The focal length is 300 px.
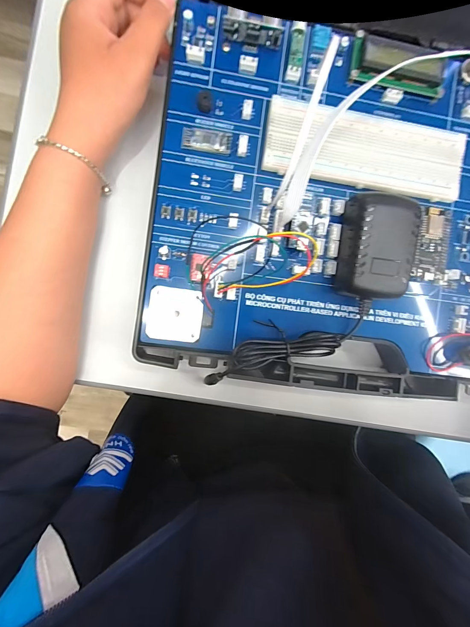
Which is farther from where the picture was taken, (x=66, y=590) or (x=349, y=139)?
(x=349, y=139)

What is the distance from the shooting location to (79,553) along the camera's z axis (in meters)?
0.162

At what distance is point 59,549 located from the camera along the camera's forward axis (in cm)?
16.0

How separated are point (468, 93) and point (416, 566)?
352mm

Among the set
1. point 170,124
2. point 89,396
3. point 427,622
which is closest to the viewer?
point 427,622

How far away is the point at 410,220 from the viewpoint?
212 mm

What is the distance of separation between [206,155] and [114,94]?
0.236ft

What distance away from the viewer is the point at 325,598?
164 millimetres

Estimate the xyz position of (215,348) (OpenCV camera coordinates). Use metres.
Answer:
(-0.016, 0.029, 0.243)

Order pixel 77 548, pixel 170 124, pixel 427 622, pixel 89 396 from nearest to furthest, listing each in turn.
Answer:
pixel 427 622
pixel 77 548
pixel 170 124
pixel 89 396

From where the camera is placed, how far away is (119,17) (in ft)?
0.712

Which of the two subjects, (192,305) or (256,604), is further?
(192,305)

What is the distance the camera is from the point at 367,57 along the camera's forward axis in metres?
0.230

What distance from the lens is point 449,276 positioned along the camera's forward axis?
25.3 cm

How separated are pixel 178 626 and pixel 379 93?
38.3cm

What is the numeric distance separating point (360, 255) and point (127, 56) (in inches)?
8.29

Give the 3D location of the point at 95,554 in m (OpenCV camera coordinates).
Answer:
(-0.078, 0.135, 0.166)

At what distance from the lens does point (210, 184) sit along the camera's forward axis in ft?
0.773

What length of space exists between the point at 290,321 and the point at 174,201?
135 mm

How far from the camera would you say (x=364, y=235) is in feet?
0.702

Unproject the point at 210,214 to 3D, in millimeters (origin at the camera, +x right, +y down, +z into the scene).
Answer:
(-20, -79, 237)

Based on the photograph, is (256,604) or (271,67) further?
(271,67)

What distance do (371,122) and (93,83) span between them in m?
0.208
